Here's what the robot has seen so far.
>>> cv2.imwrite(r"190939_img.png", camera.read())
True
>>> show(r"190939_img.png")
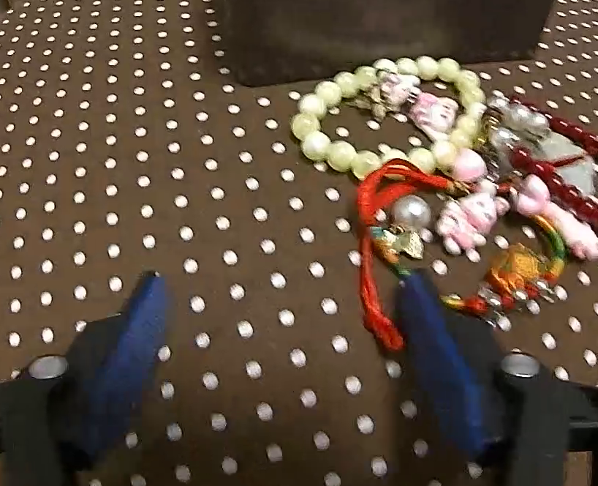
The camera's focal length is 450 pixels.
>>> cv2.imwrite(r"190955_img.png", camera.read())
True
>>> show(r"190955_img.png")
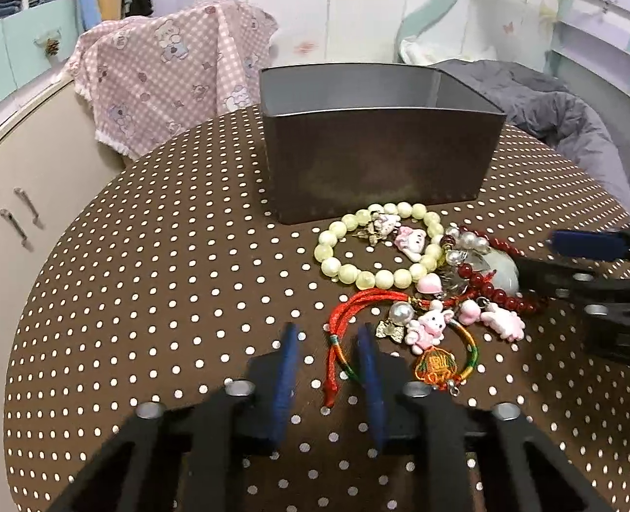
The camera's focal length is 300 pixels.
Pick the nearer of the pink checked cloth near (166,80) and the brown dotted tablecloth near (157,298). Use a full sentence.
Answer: In the comparison between the pink checked cloth near (166,80) and the brown dotted tablecloth near (157,298), the closer to the camera is the brown dotted tablecloth.
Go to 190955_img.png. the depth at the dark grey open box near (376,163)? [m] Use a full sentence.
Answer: The dark grey open box near (376,163) is at a depth of 0.151 metres.
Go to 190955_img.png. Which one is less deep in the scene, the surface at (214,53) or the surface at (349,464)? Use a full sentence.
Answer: Between the surface at (214,53) and the surface at (349,464), the one more in the foreground is the surface at (349,464).
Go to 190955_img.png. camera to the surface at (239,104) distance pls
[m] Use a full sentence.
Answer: The surface at (239,104) lies at roughly 0.722 metres from the camera.
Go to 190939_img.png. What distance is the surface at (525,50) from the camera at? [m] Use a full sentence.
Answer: Along the camera's viewing axis, the surface at (525,50) is 0.174 metres out.
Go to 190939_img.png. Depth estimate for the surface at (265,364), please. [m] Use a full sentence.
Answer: The surface at (265,364) is at a depth of 0.116 metres.
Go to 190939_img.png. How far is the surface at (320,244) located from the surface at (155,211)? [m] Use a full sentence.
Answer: The distance separating the surface at (320,244) and the surface at (155,211) is roughly 0.053 metres.
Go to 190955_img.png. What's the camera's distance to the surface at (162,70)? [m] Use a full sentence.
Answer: The scene depth at the surface at (162,70) is 0.647 metres.
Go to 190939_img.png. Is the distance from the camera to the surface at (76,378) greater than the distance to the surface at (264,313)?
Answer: No.
